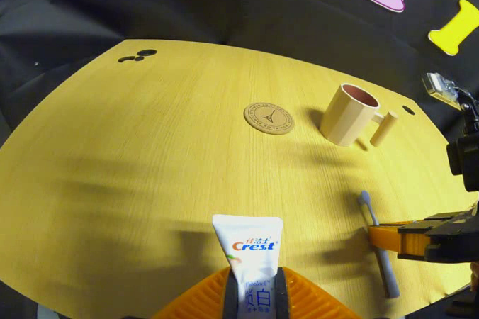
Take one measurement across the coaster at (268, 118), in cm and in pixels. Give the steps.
Actual size: about 9.2 cm
Edges: (244, 113), (294, 124)
Apparent size = sqrt((294 - 244)^2 + (124 - 113)^2) = 51 px
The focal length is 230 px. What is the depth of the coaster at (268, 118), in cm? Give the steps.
Distance = focal length * actual size / apparent size = 230 * 9.2 / 51 = 41.5 cm
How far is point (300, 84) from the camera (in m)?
0.524
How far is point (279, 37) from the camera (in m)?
0.555
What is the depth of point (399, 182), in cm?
37.0
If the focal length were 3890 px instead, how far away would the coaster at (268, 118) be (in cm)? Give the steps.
Distance = focal length * actual size / apparent size = 3890 * 9.2 / 51 = 701.7 cm
